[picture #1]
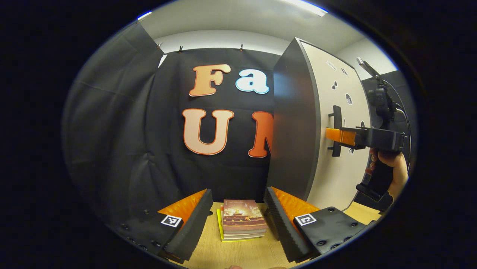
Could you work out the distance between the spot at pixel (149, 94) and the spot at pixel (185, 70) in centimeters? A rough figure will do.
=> Approx. 34 cm
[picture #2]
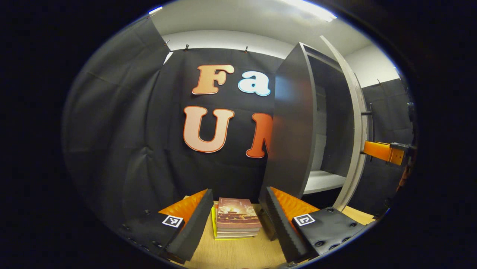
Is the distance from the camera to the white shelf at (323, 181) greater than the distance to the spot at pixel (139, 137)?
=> No
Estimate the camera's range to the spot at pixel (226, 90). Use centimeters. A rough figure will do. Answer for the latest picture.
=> Approx. 76 cm
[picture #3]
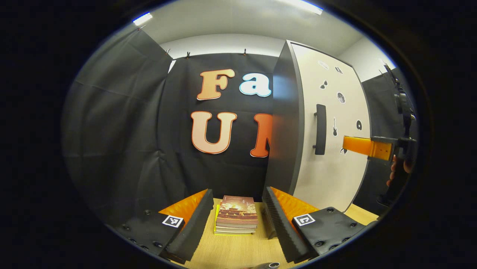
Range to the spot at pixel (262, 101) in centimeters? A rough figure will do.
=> Approx. 79 cm
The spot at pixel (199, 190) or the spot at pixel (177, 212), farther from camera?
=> The spot at pixel (199, 190)
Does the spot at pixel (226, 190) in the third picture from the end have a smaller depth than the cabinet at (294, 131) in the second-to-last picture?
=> No
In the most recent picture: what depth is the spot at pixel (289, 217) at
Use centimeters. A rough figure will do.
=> Approx. 7 cm
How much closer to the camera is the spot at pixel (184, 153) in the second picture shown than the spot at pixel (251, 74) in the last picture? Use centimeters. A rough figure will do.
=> 11 cm
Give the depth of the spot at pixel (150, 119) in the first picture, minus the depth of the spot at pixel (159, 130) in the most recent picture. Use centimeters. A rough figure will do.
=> -13 cm
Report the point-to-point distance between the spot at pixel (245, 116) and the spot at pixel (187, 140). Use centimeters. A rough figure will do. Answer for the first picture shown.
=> Approx. 40 cm
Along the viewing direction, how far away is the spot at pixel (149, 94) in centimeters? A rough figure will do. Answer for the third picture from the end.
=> Approx. 64 cm
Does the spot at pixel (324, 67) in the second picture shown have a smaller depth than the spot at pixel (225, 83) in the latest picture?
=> Yes
